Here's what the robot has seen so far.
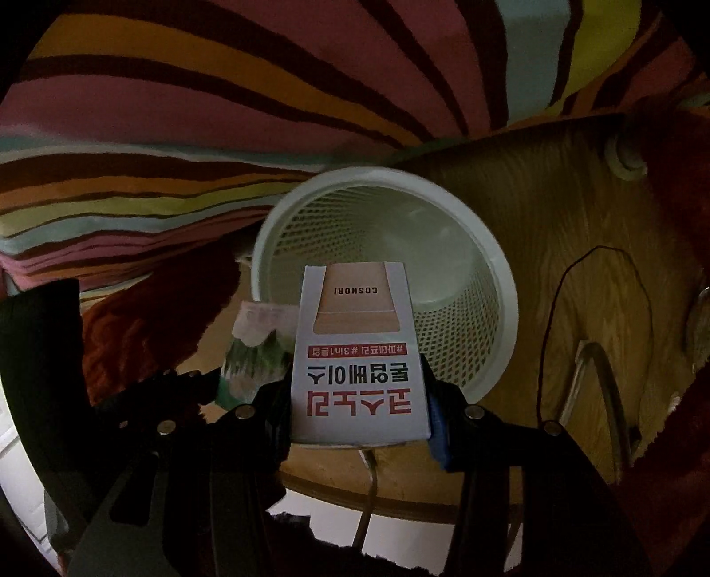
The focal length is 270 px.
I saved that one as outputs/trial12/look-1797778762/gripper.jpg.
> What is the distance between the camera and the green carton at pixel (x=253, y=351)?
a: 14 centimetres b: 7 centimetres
a
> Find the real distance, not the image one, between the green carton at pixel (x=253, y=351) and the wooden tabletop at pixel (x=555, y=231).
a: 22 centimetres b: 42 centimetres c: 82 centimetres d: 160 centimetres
b
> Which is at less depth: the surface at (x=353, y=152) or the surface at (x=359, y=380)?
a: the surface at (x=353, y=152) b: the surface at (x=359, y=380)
b
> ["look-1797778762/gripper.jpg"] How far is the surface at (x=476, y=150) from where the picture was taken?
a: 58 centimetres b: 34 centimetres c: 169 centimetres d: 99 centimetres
b
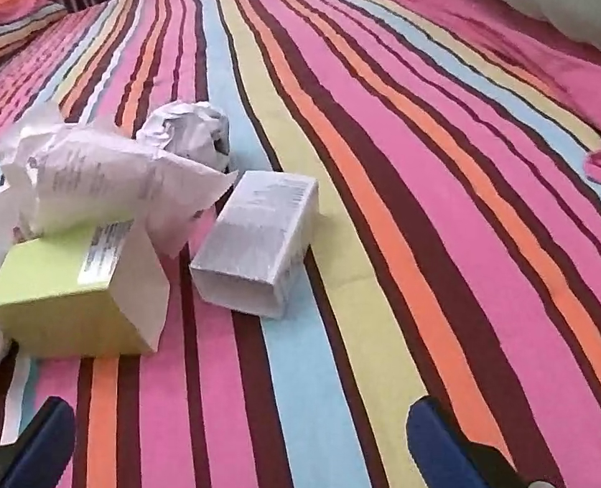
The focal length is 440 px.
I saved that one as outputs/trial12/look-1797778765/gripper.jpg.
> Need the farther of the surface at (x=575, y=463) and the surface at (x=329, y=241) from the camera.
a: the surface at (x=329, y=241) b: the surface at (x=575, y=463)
a
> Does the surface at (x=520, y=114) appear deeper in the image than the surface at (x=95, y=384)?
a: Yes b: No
a
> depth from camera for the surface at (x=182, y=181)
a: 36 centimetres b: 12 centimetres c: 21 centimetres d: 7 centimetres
c
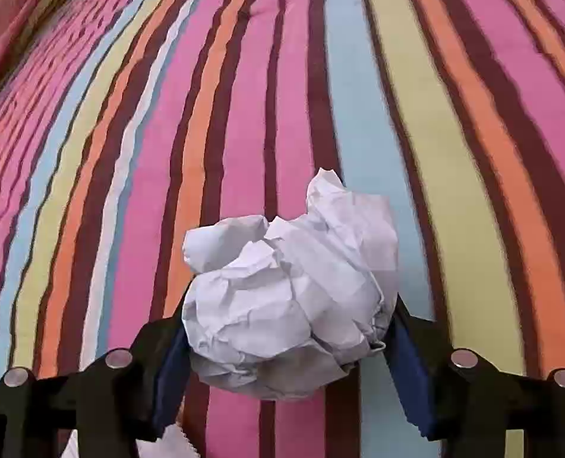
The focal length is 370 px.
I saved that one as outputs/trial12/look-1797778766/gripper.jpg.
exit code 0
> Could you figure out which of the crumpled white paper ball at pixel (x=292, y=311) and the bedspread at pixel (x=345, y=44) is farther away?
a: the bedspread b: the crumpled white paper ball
a
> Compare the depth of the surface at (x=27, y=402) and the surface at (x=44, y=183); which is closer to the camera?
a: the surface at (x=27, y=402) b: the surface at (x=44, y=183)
a
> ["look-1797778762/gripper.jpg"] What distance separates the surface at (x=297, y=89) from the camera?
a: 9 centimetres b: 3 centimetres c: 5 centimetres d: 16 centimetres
a
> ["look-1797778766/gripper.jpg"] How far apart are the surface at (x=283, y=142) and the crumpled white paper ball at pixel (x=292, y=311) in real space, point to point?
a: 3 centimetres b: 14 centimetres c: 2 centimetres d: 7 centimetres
b
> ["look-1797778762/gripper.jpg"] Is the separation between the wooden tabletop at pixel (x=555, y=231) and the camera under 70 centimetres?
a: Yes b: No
a
